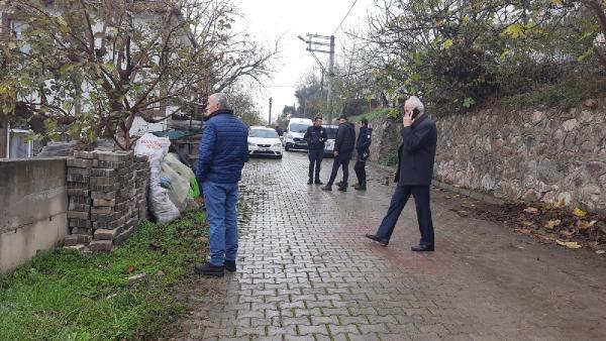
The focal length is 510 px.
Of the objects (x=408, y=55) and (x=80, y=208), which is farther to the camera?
(x=408, y=55)

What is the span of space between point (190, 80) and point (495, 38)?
5772 mm

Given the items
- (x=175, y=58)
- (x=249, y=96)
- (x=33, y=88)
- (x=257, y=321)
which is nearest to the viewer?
(x=257, y=321)

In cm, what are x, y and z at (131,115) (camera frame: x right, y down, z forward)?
(-264, -85, 779)

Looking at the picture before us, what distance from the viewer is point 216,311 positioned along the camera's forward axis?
13.5ft

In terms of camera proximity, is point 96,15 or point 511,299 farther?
point 96,15

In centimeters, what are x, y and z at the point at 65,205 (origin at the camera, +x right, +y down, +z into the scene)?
(-259, 38, 550)

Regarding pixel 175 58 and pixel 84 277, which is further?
pixel 175 58

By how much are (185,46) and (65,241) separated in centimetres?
366

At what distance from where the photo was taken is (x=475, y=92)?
12.1 metres

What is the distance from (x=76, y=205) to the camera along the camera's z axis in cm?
561

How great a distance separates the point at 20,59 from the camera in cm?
708

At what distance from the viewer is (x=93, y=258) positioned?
5.21m

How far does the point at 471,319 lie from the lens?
159 inches

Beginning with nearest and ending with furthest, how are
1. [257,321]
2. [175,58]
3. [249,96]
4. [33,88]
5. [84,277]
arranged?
[257,321] → [84,277] → [33,88] → [175,58] → [249,96]

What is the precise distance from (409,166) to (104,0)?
4.91 meters

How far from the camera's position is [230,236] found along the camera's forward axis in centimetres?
520

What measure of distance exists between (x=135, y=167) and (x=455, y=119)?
29.7ft

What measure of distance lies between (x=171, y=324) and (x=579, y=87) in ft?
25.9

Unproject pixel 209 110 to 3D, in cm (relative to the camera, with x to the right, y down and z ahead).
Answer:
(-95, -61, 516)

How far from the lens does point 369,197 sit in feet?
36.8

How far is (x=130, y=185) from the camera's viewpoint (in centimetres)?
630

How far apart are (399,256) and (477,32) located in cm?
554
